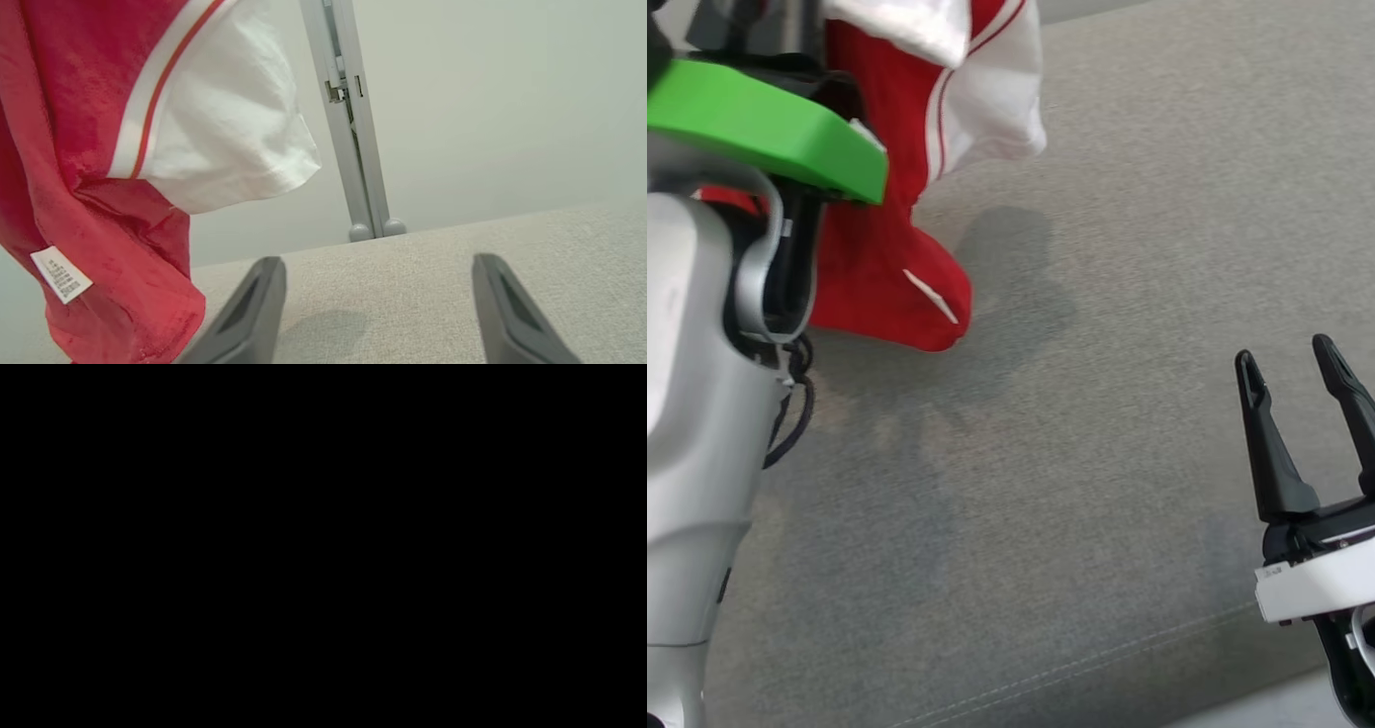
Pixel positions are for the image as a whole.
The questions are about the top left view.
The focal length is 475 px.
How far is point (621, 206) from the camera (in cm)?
48.5
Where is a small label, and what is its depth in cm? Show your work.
Position in the image: (63, 274)
Edge pixels: (45, 250), (79, 295)
Apparent size = √((79 - 45)² + (295 - 250)²) = 56 px
Physical size ≈ 2.7 cm
Depth = focal length · physical size / apparent size = 475 · 2.7 / 56 = 22.9 cm
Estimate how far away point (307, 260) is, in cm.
50.4
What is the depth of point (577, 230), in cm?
45.2
